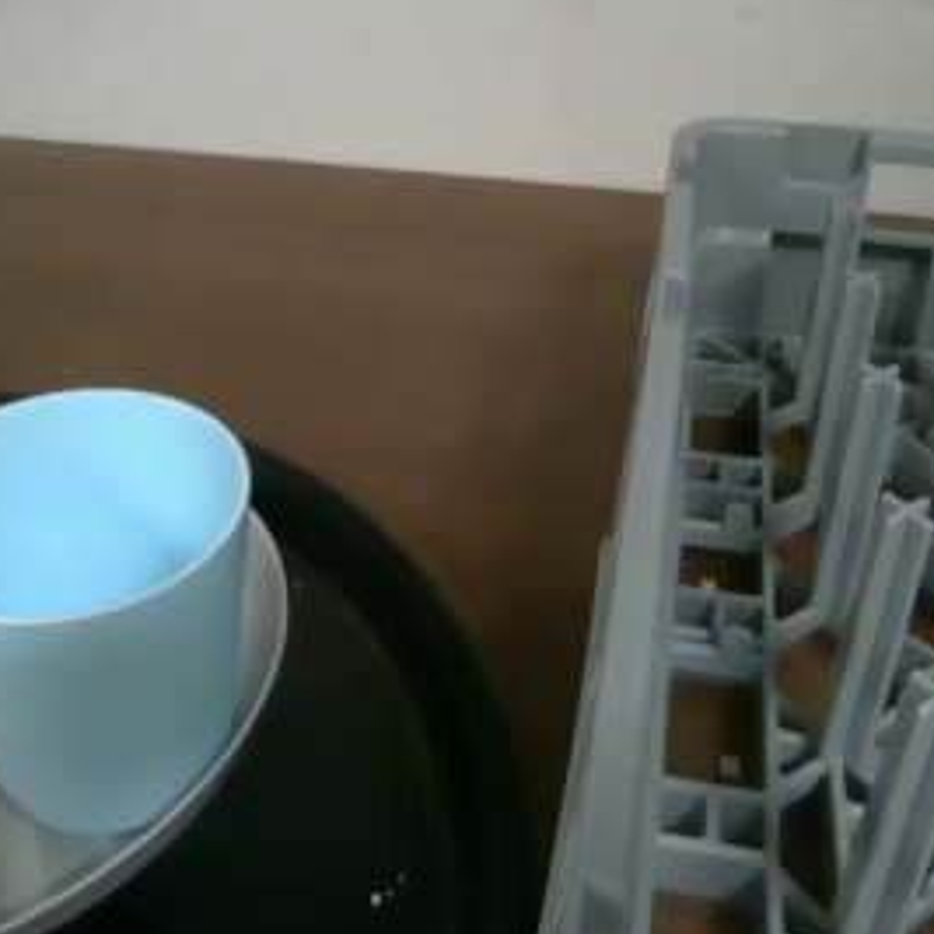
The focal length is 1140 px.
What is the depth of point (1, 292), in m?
0.519
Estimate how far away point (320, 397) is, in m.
0.447
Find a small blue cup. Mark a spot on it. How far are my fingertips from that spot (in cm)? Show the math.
Where the fingertips would meet: pixel (470, 735), depth ≈ 9.5 cm
Small blue cup: pixel (68, 512), depth ≈ 27.8 cm
Ahead = object depth - fingertip depth = 27.8 - 9.5 = 18.3 cm
Right of the fingertips ≈ -9.9 cm
Down from the fingertips ≈ 1.3 cm
Distance = √(ahead² + right² + down²) = √(18.3² + (-9.9)² + 1.3²) = 20.8 cm
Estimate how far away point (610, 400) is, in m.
0.447
